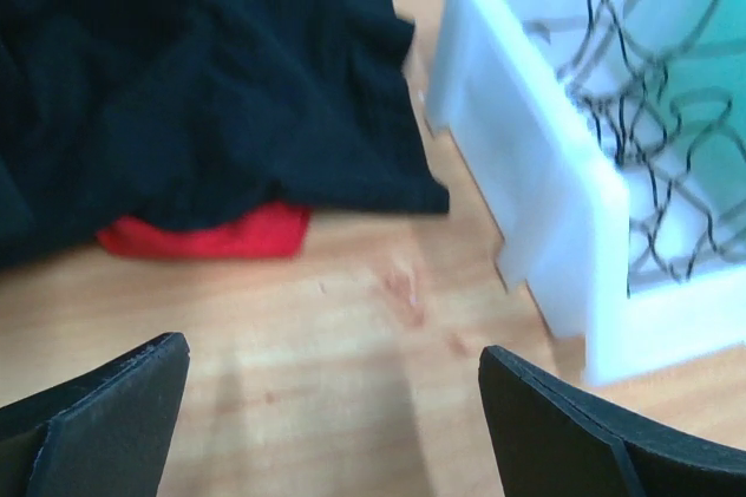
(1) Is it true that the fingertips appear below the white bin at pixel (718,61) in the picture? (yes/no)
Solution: Yes.
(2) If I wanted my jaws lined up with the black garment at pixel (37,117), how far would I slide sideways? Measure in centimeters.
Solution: Left 13.2 cm.
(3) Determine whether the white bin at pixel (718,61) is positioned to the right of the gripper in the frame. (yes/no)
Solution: Yes.
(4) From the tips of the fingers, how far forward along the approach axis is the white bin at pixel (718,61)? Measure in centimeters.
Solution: 13.0 cm.
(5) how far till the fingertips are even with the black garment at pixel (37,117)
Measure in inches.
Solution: 4.5 in.
